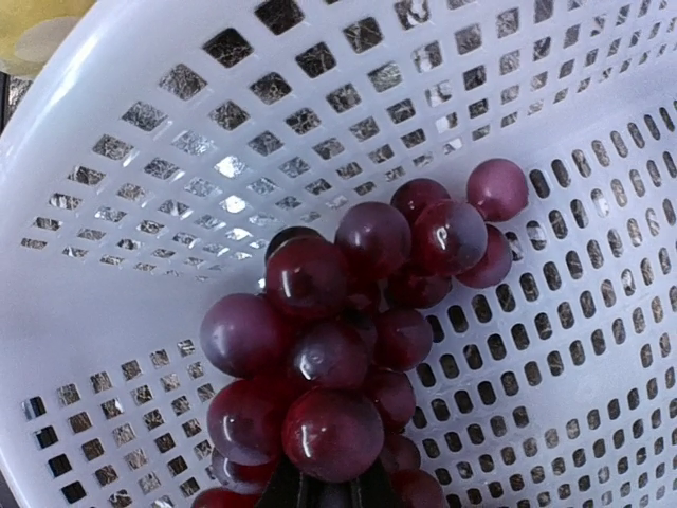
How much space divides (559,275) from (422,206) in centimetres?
6.0

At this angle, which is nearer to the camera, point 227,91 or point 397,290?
point 227,91

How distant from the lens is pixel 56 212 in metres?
0.07

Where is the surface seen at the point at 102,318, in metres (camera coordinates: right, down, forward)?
(-0.078, 0.022, 0.106)

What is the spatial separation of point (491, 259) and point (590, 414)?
8.4cm

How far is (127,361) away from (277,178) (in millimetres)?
90

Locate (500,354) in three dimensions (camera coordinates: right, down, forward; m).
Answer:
(0.065, 0.038, 0.124)

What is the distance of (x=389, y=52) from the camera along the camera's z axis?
0.06m

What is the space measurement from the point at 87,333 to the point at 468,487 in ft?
0.53

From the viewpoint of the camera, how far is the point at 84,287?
0.10m

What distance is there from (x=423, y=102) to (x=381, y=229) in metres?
0.03

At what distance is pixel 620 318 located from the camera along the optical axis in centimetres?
10.5

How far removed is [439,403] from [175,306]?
0.360 ft

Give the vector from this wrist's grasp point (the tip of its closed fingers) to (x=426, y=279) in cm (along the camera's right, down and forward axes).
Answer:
(2.9, -4.4, 1.2)

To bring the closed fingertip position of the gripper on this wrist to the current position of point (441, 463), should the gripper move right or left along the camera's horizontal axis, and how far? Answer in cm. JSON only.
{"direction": "right", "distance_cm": 4.6}

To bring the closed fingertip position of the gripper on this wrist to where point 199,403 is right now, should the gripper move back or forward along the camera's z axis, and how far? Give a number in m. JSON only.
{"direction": "forward", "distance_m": 0.038}

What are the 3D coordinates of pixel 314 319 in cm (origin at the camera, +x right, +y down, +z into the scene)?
(-0.4, 1.7, 9.2)

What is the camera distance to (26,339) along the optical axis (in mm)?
84

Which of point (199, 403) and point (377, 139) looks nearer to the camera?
point (377, 139)

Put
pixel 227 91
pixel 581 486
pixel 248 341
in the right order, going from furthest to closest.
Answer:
pixel 581 486 > pixel 248 341 > pixel 227 91

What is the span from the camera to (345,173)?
104 millimetres

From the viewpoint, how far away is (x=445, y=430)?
0.418 feet

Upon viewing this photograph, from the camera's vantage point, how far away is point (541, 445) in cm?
11.5

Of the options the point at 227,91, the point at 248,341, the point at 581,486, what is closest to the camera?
the point at 227,91

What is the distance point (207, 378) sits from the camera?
140mm

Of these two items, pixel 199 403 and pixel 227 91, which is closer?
pixel 227 91

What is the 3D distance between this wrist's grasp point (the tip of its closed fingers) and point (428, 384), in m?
0.05
